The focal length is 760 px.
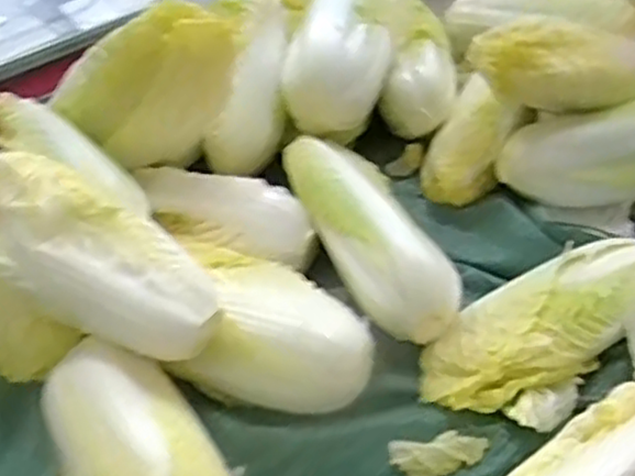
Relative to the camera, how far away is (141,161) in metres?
0.636

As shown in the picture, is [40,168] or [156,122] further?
[156,122]

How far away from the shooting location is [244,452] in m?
0.510

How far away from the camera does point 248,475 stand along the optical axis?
19.74 inches

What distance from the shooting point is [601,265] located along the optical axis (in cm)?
54.7

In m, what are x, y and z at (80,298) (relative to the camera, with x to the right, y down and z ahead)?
(-0.149, 0.038, 0.477)

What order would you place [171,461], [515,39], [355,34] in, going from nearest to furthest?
[171,461]
[515,39]
[355,34]

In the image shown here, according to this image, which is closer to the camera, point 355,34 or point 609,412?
point 609,412

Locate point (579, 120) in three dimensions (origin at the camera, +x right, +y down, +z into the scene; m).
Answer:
(0.219, -0.098, 0.638)

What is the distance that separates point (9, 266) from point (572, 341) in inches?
14.78

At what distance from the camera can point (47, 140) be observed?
581mm

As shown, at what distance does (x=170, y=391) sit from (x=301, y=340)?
0.092 m

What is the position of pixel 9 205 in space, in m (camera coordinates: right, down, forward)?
(-0.200, -0.021, 0.489)

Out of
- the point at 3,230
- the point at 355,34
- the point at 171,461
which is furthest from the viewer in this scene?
the point at 355,34

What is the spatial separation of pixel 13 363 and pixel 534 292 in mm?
368

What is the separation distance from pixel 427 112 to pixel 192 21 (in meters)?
0.229

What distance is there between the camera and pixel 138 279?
474mm

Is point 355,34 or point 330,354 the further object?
point 355,34

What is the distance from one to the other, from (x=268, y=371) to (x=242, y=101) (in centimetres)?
25.6

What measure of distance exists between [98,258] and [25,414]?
0.437ft

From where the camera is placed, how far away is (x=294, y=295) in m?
0.526

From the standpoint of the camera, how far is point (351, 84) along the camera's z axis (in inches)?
25.56

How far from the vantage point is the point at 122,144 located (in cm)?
62.5
